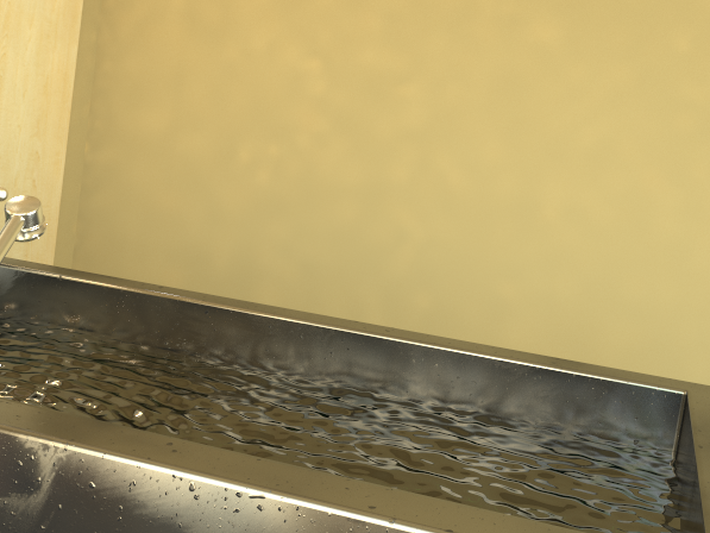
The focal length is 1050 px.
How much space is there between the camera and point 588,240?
4235mm

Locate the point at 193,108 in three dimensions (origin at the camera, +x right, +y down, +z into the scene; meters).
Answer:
(-0.72, -0.70, 4.66)

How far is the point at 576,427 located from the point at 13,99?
3057 mm

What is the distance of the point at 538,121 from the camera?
425cm

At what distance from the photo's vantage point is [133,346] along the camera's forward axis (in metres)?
2.14

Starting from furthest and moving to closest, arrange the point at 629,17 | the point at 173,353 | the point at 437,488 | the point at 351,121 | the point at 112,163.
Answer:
the point at 112,163
the point at 351,121
the point at 629,17
the point at 173,353
the point at 437,488

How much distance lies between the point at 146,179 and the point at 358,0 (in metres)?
1.25

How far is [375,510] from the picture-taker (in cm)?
102

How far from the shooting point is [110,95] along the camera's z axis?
4776 mm

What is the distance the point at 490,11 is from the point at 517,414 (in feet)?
8.80

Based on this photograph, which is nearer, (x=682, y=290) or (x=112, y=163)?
(x=682, y=290)

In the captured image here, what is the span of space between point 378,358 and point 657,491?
585 mm

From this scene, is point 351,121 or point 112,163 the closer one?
point 351,121

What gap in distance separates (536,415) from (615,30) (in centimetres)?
261

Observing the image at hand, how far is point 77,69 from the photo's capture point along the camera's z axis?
465cm

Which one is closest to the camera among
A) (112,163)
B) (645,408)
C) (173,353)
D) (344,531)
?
(344,531)

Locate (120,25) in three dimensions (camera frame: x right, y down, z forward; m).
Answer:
(-1.07, -1.10, 4.73)

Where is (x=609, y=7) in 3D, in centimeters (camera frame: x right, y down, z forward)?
(100, -102, 415)

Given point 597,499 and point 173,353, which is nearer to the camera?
point 597,499

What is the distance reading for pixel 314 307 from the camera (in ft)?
15.0

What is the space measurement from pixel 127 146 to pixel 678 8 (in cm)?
243

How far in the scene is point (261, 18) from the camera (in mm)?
4546

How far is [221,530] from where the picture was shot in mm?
1057
